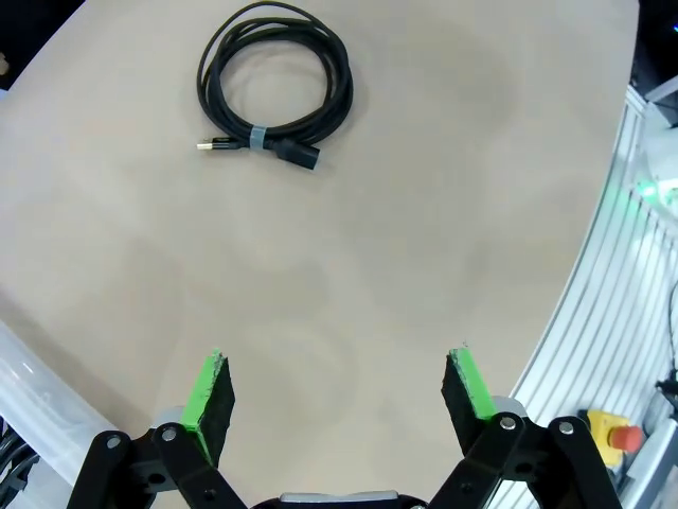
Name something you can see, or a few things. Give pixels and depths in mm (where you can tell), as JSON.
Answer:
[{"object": "thicker black connector", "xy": [298, 156], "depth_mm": 290}, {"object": "small pale tie", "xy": [256, 139]}, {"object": "slim plug", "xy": [210, 144], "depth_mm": 292}]

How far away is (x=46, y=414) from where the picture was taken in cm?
18.6

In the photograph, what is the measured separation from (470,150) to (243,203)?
20.5 cm

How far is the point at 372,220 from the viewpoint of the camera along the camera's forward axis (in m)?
0.307

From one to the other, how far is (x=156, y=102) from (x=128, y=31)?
10.4 cm

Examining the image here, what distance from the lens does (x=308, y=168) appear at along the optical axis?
29.5 centimetres

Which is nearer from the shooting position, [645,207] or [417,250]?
[417,250]

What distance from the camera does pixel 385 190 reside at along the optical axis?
31.1cm

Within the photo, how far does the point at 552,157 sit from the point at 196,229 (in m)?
0.341

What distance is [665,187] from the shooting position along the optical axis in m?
0.493

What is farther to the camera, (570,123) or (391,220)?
(570,123)

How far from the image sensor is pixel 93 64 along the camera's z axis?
29.1cm

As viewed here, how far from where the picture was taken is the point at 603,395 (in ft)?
1.576

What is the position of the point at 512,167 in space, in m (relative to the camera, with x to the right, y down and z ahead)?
(0.164, -0.089, 0.328)

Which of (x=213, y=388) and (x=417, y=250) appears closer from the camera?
(x=213, y=388)

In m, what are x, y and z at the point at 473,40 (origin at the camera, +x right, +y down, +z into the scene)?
(0.142, -0.232, 0.340)

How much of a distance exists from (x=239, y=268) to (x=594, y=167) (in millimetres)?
375

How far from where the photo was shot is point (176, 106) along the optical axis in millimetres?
297
